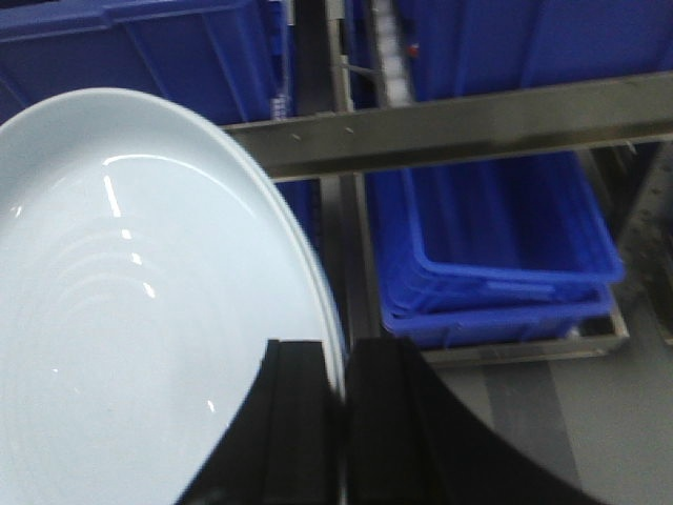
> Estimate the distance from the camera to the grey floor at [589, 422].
approximately 99.1 cm
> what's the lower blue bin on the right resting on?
it's resting on a metal rack.
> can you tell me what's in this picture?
a big white round dish is right up close by a black gripper, with blue plastic bins on a metal rack behind it.
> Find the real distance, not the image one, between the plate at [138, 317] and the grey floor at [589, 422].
approximately 104.4 cm
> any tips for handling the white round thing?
grip the rim gently and keep it steady
